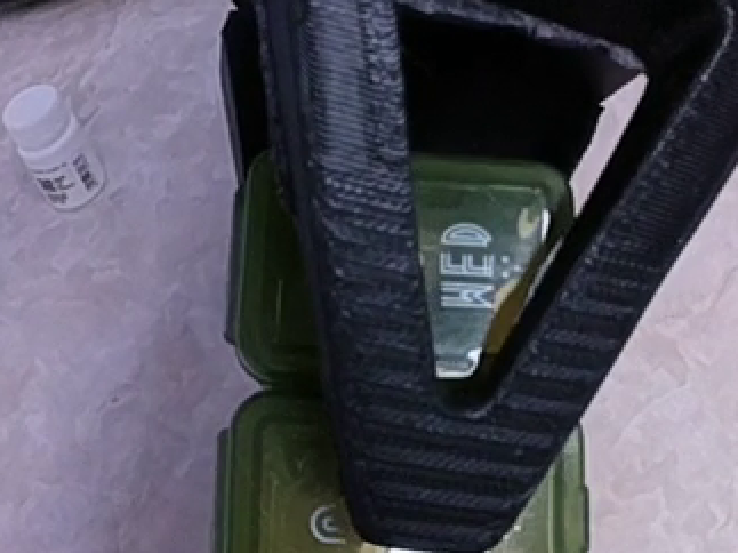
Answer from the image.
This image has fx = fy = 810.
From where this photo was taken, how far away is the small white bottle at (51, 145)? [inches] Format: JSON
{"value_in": 13.8}
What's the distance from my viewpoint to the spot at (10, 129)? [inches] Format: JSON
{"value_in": 13.4}
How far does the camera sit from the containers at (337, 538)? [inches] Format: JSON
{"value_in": 3.3}
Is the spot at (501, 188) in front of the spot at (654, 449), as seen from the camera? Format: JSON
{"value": true}
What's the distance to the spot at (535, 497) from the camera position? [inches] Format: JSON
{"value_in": 3.4}
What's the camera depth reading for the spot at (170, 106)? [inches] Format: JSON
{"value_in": 16.3}
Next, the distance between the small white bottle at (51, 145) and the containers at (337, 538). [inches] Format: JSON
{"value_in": 12.4}
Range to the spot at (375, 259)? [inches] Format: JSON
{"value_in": 3.0}
